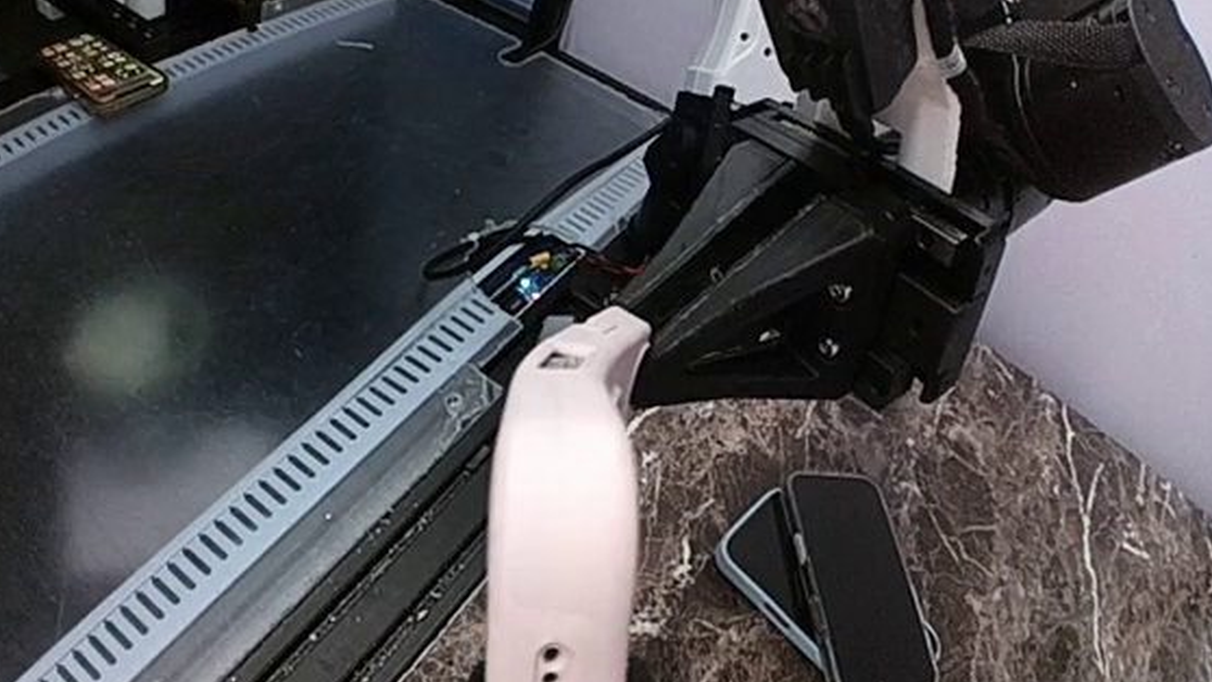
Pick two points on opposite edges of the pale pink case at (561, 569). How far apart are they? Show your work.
Physical span ≈ 1.2 cm
Opposite edges: (488, 566), (636, 573)
Apparent span = √((636 − 488)² + (573 − 566)²) = 148 px
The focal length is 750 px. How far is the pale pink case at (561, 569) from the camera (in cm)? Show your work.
Distance from the camera = focal length × physical span / apparent span = 750 × 1.2 / 148 = 6.1 cm
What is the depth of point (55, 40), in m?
0.612
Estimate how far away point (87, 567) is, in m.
0.296
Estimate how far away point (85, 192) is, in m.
0.455
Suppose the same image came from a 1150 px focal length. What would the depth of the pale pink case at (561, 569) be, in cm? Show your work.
Distance from the camera = focal length × physical span / apparent span = 1150 × 1.2 / 148 = 9.3 cm
